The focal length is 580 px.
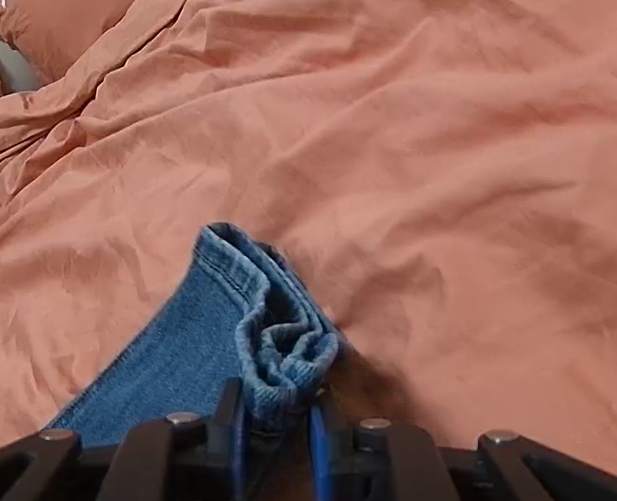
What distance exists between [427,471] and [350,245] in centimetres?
15.7

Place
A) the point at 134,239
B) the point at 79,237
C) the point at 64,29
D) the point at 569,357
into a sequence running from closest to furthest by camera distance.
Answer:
the point at 569,357 < the point at 134,239 < the point at 79,237 < the point at 64,29

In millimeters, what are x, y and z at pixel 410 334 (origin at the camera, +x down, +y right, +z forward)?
(28, 34, 192)

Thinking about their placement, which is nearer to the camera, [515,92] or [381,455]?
[381,455]

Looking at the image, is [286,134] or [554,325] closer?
[554,325]

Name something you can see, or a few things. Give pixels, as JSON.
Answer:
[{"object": "jeans", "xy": [202, 347]}]

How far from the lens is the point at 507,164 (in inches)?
7.59

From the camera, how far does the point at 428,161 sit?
8.91 inches

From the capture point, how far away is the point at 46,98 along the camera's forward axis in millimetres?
739

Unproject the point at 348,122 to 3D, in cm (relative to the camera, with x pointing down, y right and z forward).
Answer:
(-6.1, 1.9, 27.0)

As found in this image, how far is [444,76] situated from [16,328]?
39.0cm

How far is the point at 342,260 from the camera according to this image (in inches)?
9.13

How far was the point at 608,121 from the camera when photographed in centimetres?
17.4

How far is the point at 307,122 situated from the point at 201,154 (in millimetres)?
100

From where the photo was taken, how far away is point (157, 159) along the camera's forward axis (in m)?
0.410

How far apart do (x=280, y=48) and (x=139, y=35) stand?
38.6 cm

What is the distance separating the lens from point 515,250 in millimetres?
179

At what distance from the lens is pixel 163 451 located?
0.273 ft
